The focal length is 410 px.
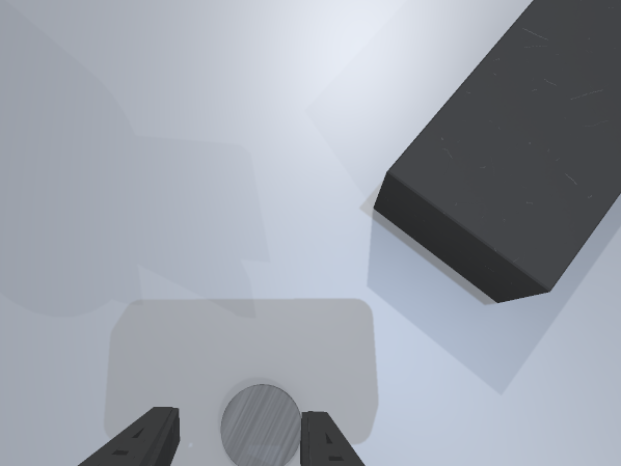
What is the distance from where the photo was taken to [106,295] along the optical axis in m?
0.130

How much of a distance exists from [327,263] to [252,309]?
1.08 inches

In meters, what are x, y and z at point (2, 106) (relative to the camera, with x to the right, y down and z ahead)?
(-0.112, -0.046, 0.148)

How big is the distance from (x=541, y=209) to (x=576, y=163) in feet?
0.051

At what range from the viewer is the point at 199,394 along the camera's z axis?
0.121 meters

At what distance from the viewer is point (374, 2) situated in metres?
0.155

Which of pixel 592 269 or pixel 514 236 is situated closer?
pixel 514 236

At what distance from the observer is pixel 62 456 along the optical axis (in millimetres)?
118

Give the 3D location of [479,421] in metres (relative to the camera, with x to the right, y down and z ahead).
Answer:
(0.047, 0.053, 0.118)

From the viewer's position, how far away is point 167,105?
0.480 ft

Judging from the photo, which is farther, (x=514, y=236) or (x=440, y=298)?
(x=440, y=298)

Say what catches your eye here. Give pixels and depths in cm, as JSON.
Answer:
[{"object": "block", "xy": [527, 145], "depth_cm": 10.5}, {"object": "coin", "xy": [261, 429], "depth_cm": 11.7}]

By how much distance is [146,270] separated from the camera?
13.1cm

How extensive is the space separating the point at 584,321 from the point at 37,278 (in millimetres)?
169

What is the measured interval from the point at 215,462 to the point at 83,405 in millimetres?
43

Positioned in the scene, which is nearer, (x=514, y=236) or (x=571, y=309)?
(x=514, y=236)

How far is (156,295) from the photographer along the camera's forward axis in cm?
12.9

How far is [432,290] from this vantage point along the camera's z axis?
5.01 inches
